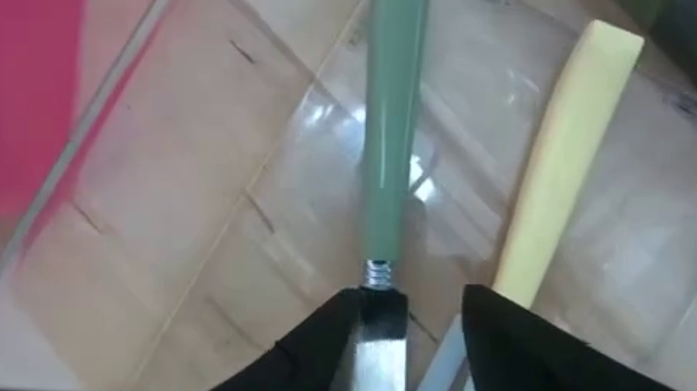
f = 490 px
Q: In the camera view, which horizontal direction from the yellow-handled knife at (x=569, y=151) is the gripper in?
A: Left
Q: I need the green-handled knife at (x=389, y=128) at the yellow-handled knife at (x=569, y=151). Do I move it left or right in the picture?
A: Right
